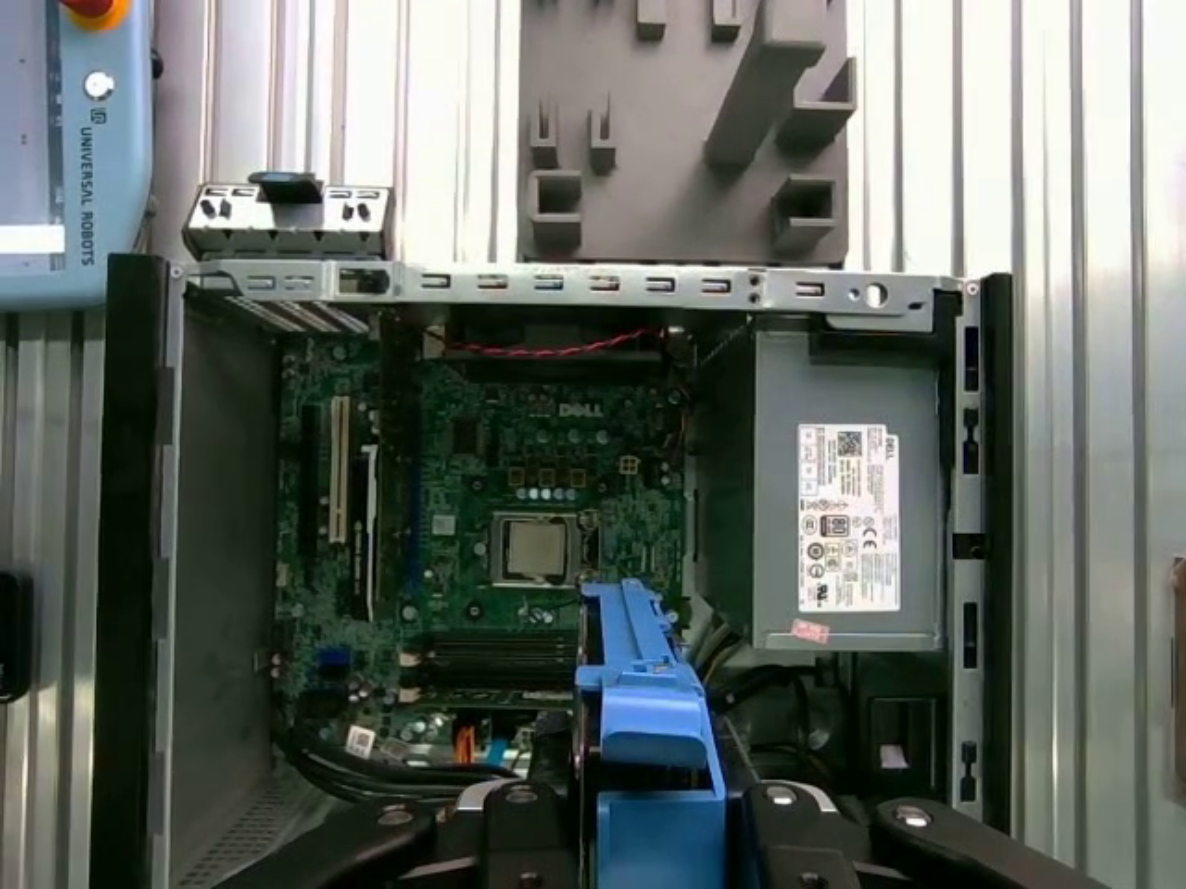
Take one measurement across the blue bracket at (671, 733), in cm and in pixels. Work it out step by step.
Real size: about 1.9 cm
Endpoints: (601, 742), (710, 729)
Apparent size = sqrt((710 - 601)^2 + (742 - 729)^2) = 110 px
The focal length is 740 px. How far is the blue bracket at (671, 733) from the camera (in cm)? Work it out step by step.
Distance = focal length * real size / apparent size = 740 * 1.9 / 110 = 12.8 cm
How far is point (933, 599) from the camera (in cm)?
30.1
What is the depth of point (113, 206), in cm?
41.3
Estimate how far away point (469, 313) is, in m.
0.29
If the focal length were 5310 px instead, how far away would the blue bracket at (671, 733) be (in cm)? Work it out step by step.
Distance = focal length * real size / apparent size = 5310 * 1.9 / 110 = 91.7 cm
